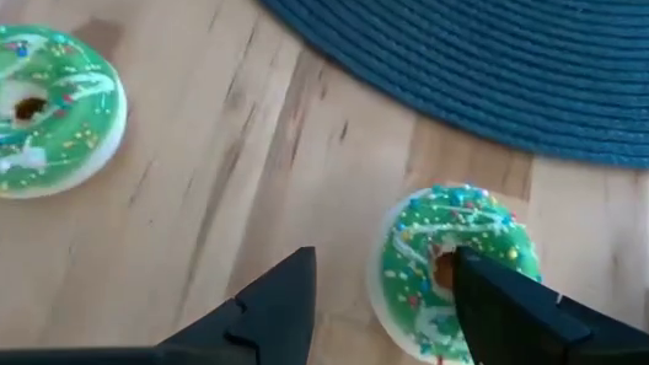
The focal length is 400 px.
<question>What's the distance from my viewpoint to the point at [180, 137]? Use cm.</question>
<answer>Maybe 13.2 cm.</answer>
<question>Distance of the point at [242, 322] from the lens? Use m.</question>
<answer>About 0.065 m from the camera.</answer>
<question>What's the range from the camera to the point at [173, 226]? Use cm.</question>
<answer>Depth: 12.4 cm.</answer>
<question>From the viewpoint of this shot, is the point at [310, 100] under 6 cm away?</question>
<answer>No.</answer>
